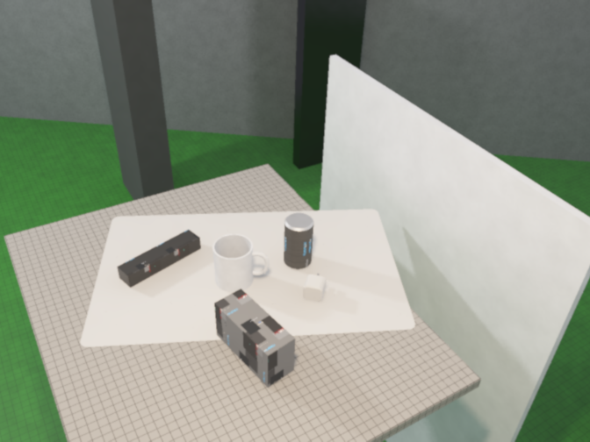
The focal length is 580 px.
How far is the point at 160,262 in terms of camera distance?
4.355 feet

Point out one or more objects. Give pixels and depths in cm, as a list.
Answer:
- can (298, 240): 130.0 cm
- box (255, 337): 107.2 cm

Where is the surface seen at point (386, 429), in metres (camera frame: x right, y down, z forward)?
(0.163, 0.371, 1.032)

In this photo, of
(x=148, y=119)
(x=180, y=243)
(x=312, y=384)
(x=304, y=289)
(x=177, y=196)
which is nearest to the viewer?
(x=312, y=384)

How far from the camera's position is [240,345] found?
1.12 meters

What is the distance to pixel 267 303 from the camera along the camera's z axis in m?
1.27

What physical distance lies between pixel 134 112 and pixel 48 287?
4.781 ft

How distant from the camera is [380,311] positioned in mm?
1258

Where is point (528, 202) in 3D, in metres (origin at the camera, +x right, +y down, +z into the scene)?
(0.468, -0.038, 1.156)

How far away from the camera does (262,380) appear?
1.10 metres

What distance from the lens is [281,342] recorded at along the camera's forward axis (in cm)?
106.3

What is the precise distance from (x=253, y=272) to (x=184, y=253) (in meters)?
0.18

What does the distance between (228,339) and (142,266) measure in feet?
0.94

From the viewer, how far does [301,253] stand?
1325 mm

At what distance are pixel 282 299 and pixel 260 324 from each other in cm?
18.8

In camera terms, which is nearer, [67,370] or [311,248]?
[67,370]

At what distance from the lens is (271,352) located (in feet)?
3.43

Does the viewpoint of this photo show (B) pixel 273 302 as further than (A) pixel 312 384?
Yes
